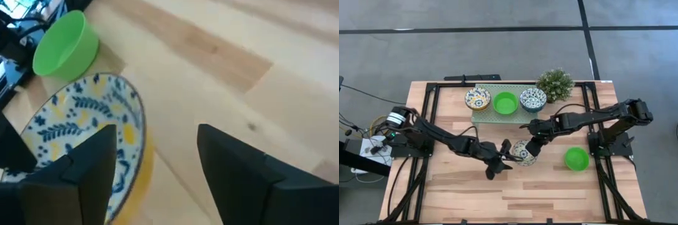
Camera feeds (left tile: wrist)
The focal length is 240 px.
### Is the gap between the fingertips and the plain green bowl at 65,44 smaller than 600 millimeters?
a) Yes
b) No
a)

